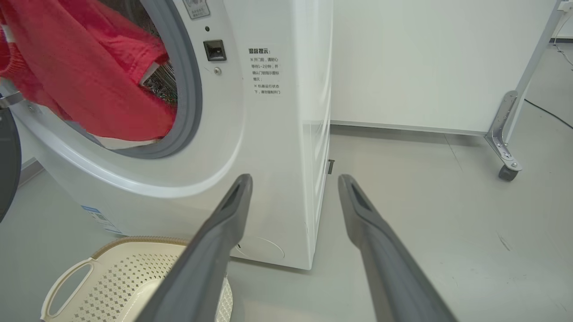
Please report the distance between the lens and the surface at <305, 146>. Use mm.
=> 265 mm
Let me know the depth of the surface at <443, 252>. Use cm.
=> 48.7 cm
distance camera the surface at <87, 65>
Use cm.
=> 22.7 cm
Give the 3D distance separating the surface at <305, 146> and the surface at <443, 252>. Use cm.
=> 46.4 cm
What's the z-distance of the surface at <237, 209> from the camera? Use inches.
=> 3.2 in
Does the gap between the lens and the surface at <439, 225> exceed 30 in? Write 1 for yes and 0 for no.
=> 0
